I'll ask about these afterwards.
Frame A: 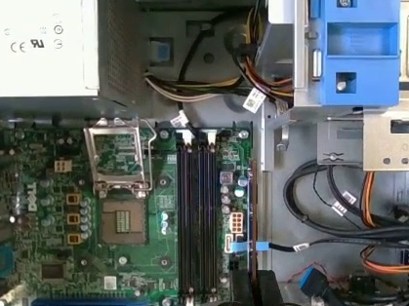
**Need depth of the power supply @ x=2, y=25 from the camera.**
21.6 centimetres

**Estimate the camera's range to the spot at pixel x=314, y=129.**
35.9 centimetres

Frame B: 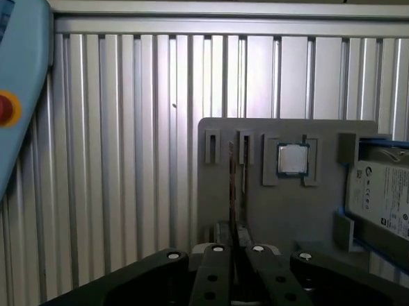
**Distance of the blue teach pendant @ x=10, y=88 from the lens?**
28.4 centimetres

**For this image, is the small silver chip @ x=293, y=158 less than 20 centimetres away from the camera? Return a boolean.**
false

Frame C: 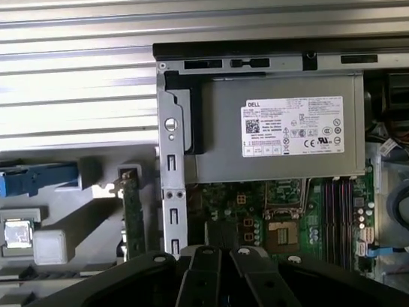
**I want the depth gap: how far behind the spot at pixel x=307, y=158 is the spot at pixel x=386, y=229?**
16.6 centimetres

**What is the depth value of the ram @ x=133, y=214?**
32.0 centimetres

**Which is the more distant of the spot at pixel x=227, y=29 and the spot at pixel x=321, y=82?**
the spot at pixel x=227, y=29

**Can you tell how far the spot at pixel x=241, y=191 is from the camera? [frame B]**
31.4 centimetres

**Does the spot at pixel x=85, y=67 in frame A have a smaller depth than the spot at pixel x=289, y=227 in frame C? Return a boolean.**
true

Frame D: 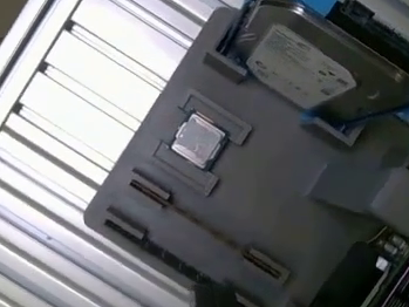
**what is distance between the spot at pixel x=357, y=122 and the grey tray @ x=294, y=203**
8.6 centimetres

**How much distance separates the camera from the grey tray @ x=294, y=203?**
37.6 centimetres

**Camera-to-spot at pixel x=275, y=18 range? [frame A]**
20.7 centimetres

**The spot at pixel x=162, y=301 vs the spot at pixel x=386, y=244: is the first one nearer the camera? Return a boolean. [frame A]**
false

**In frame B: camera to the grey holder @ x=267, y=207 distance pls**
31.7 centimetres

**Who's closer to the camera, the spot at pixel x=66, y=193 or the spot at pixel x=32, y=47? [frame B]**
the spot at pixel x=32, y=47

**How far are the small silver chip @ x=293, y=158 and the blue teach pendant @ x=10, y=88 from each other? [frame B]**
30.6 centimetres

